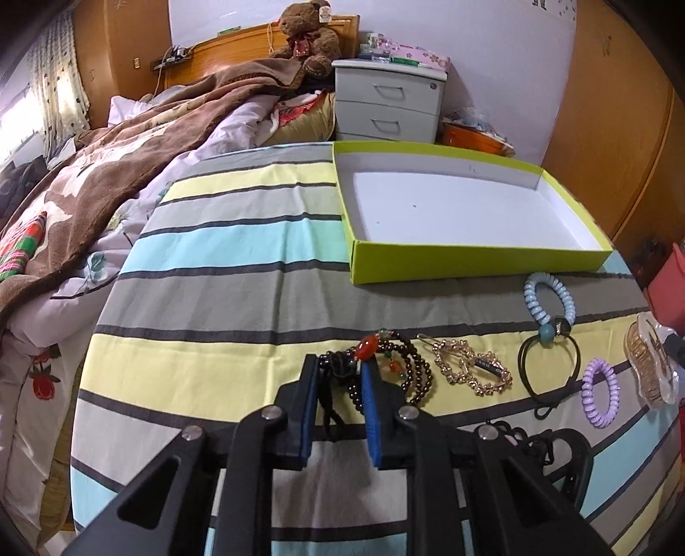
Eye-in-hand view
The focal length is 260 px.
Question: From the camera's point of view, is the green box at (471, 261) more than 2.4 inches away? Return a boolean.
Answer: True

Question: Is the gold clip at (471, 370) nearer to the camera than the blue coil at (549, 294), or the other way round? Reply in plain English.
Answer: Measured from the camera, the closer of the blue coil at (549, 294) and the gold clip at (471, 370) is the gold clip.

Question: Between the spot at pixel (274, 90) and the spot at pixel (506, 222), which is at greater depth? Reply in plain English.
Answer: Comparing how far the spot at pixel (274, 90) and the spot at pixel (506, 222) are from the camera, the farther is the spot at pixel (274, 90).

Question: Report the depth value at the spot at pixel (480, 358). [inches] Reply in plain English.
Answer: The photo places the spot at pixel (480, 358) at a depth of 5.2 inches.

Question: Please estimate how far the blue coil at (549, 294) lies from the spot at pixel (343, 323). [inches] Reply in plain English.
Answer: The segment joining the blue coil at (549, 294) and the spot at pixel (343, 323) has a length of 6.6 inches.

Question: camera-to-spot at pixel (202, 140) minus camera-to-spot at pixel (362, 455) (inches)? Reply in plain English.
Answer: In this image, the spot at pixel (202, 140) is behind the spot at pixel (362, 455) by roughly 14.6 inches.

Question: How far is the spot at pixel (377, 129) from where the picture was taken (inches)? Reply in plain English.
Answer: Looking through the camera, the spot at pixel (377, 129) is about 33.4 inches away.

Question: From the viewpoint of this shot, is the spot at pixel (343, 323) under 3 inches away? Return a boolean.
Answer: False

